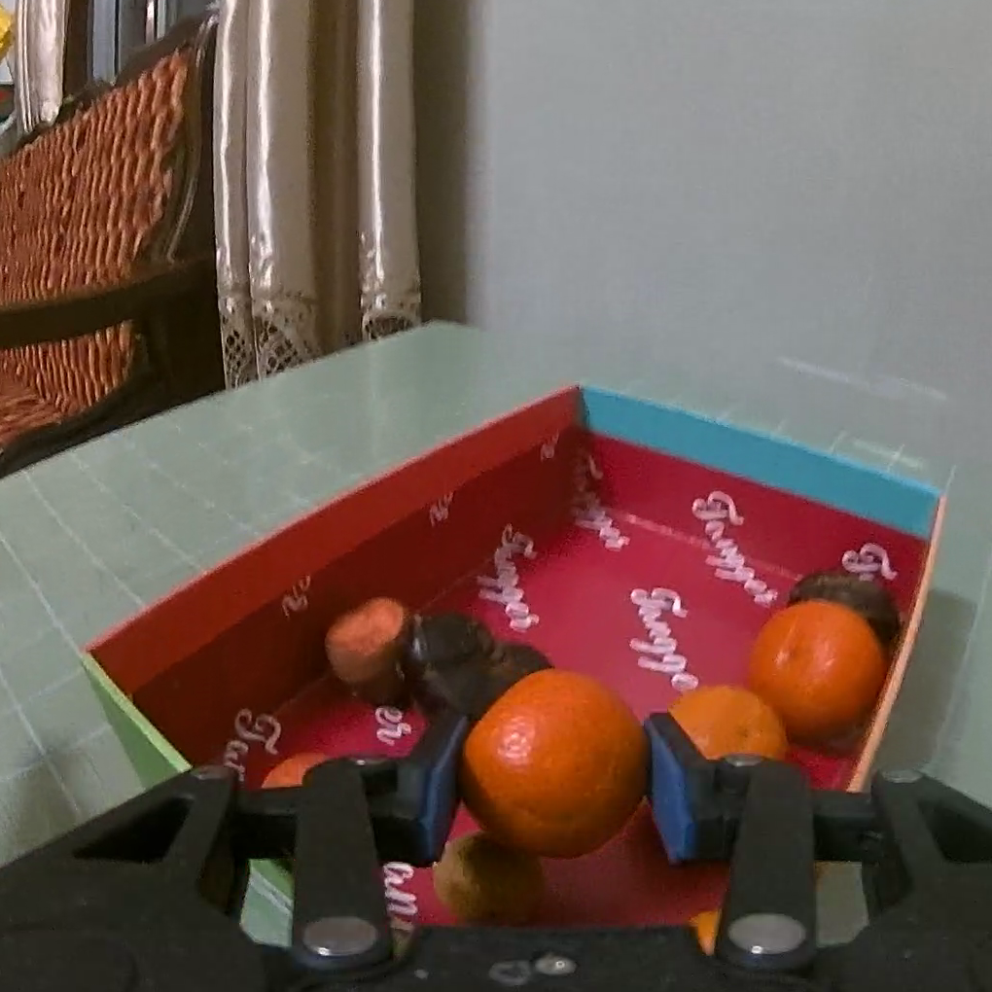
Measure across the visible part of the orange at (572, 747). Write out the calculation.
Real size ≈ 3.2 cm
Edge pixels: (496, 839), (616, 695)
Size in the image = √((616 - 496)² + (839 - 695)²) = 187 px
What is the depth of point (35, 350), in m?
1.035
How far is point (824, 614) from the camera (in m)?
0.208
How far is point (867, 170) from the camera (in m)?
0.417
